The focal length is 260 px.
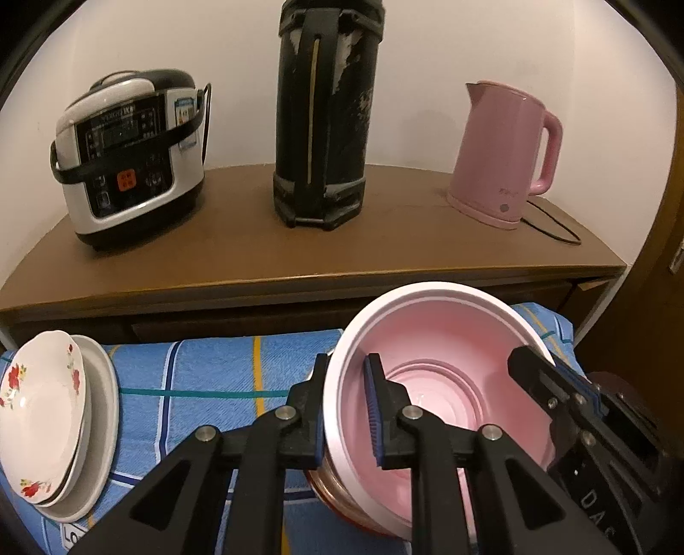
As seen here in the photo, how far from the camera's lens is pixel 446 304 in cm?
12.8

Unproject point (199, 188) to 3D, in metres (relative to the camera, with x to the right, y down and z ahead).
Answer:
(-0.191, -0.140, 0.289)

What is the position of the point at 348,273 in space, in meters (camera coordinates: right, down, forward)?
(0.003, -0.018, 0.226)

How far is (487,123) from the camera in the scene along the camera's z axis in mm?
284

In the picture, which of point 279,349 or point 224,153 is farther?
point 224,153

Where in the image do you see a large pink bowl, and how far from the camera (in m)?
(449, 376), 0.145 m

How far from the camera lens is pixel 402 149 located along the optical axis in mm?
533

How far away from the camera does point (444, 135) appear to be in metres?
0.518

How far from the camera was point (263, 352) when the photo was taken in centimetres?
20.6

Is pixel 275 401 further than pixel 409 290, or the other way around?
pixel 275 401

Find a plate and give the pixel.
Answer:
[100,431]

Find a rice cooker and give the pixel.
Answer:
[128,157]

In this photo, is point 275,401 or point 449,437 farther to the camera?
point 275,401

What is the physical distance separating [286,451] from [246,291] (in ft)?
0.546

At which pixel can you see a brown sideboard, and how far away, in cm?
(299, 252), 24.3 cm

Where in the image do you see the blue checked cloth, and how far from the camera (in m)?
(205, 376), 0.181 m

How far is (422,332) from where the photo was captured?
0.137 meters

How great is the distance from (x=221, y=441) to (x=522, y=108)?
46.6cm

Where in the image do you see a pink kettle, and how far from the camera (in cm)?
(505, 154), 29.5 cm

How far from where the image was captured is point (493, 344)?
0.129m

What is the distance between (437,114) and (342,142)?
16.68 inches

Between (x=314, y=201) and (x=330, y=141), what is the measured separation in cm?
6.5

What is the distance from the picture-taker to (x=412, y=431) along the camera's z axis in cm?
7.1
